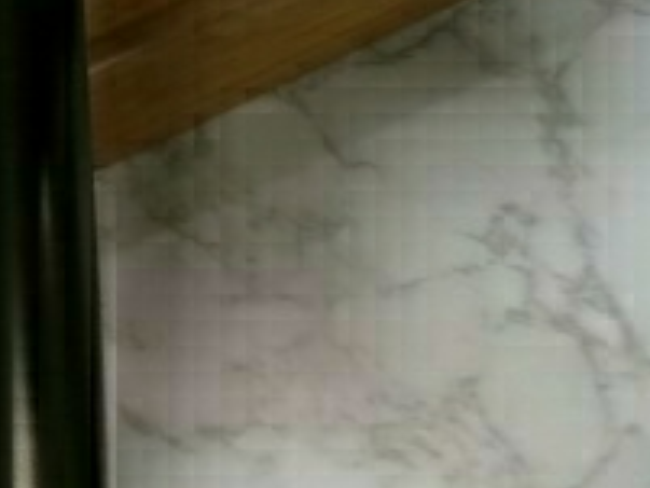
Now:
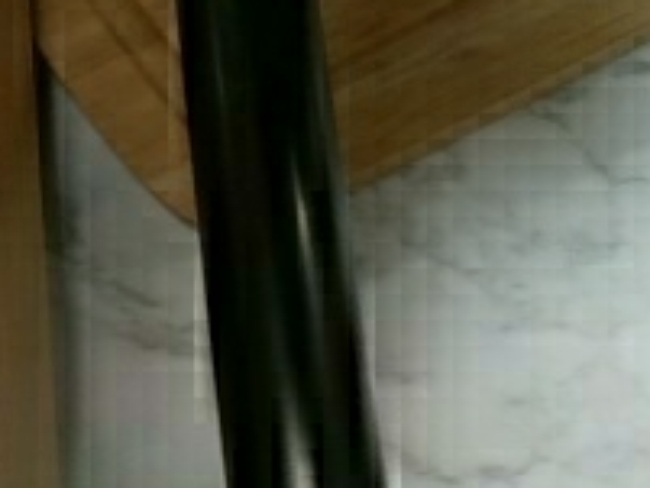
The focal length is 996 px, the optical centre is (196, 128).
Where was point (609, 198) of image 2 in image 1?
[339, 180]
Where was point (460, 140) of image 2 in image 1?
[209, 120]
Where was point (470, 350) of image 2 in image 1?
[201, 319]
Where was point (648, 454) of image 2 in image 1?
[353, 419]
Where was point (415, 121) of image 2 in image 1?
[157, 101]
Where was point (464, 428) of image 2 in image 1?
[189, 391]
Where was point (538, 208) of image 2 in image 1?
[275, 187]
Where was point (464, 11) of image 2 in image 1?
out of view
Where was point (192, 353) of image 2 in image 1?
out of view
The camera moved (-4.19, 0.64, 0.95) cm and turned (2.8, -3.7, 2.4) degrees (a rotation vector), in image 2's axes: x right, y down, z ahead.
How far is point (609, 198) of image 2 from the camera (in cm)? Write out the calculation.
Match in image 1: (339, 180)
Lens distortion: small
Without the rotation = (339, 180) rotated by (-2.8, 3.7, -2.4) degrees = (409, 222)
Disparity in x = 409 - 609 = -200 px
Pixels from centre = 409 - 196 = 213 px
Depth = (focal length * move right - pixels from centre * move ahead) / disparity = (996 * (-4.19) - 213 * 0.95) / (-200) = (-4173.24 - 202.35) / (-200) = -4375.59 / (-200) = 21.9 cm
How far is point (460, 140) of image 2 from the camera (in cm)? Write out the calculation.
Match in image 1: (209, 120)
Lens distortion: small
Without the rotation = (209, 120) rotated by (-2.8, 3.7, -2.4) degrees = (274, 167)
Disparity in x = 274 - 460 = -186 px
Pixels from centre = 274 - 196 = 78 px
Depth = (focal length * move right - pixels from centre * move ahead) / disparity = (996 * (-4.19) - 78 * 0.95) / (-186) = (-4173.24 - 74.1) / (-186) = -4247.34 / (-186) = 22.8 cm
